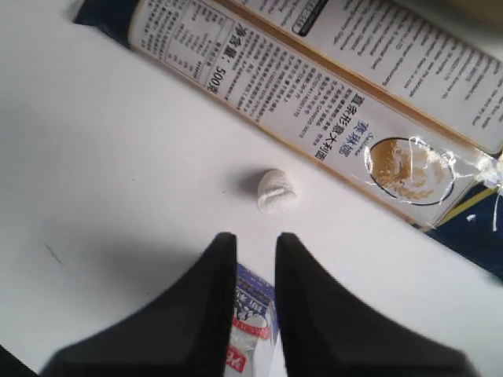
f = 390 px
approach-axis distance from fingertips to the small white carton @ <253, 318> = 52 mm
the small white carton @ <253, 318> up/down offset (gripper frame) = down by 60 mm
